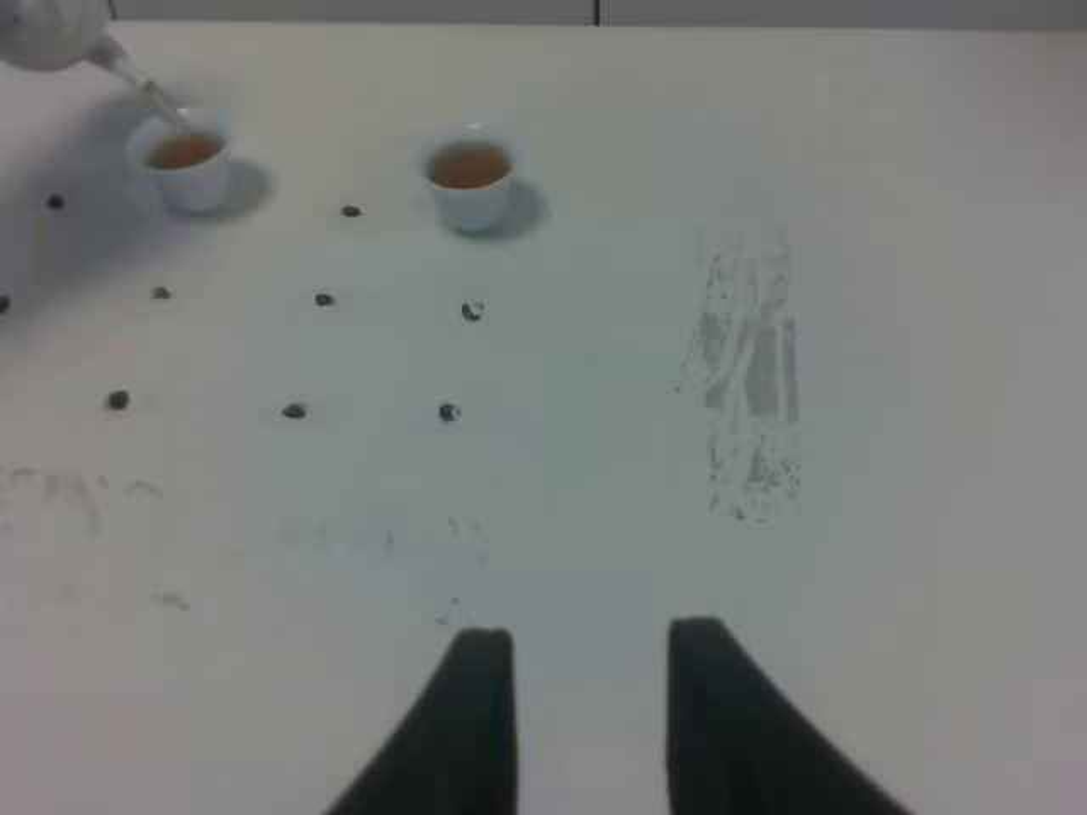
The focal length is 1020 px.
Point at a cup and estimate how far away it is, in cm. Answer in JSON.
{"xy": [466, 207], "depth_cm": 53.9}
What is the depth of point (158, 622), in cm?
42.0
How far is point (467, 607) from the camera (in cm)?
41.5
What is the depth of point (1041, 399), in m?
0.467
